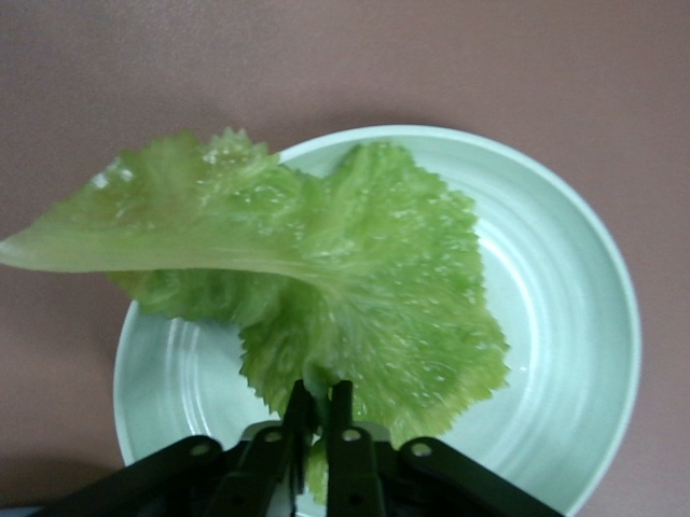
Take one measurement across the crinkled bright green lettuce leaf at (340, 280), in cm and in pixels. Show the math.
Real size ≈ 16.1 cm
Opposite edges: (116, 159), (506, 370)
Size in pixels = sqrt((506 - 116)^2 + (370 - 159)^2) = 443 px
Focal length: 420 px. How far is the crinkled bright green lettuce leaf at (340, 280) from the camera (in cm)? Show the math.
Distance from the camera = focal length * real size / size in pixels = 420 * 16.1 / 443 = 15.3 cm
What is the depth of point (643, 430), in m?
0.21
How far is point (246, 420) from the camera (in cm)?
17.2
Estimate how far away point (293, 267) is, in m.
0.14
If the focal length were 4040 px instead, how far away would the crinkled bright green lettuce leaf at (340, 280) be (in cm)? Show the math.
Distance from the camera = focal length * real size / size in pixels = 4040 * 16.1 / 443 = 146.8 cm
